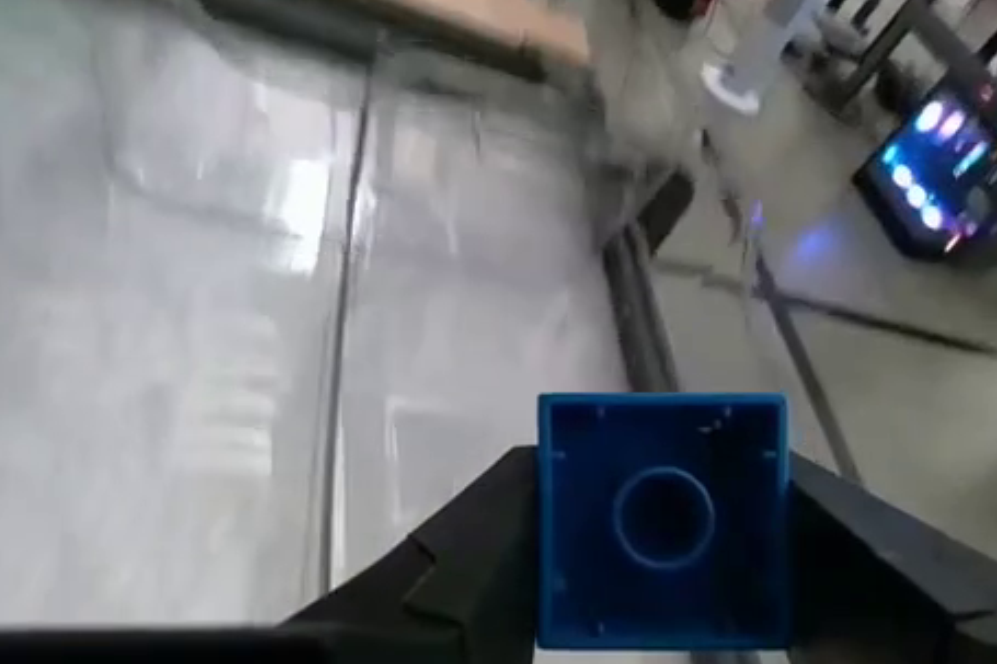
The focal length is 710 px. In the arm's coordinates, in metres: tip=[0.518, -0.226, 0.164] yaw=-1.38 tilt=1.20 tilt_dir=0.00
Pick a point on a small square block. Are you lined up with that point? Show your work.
Small square block: at (662, 518)
Going straight down, the gripper lands at: (636, 489)
Gap right in the picture ≈ -0.003 m
Gap up in the picture ≈ -0.013 m
Picture right, in the arm's axes = (cos(yaw), sin(yaw)) = (cos(-1.38), sin(-1.38)) = (0.190, -0.982)
Picture up, in the arm's axes = (-sin(yaw), cos(yaw)) = (0.982, 0.190)
Move = gap right × picture right + gap up × picture up = -0.003 × (0.190, -0.982) + (-0.013) × (0.982, 0.190) = (-0.013, 0.000) m
New position = tip + move = (0.518, -0.226) + (-0.013, 0.000) = (0.505, -0.226) m
Length of the move = √((-0.013)² + 0.000²) = 0.013 m
Lined up (within 0.02 m)? 0.013 < 0.02, so yes
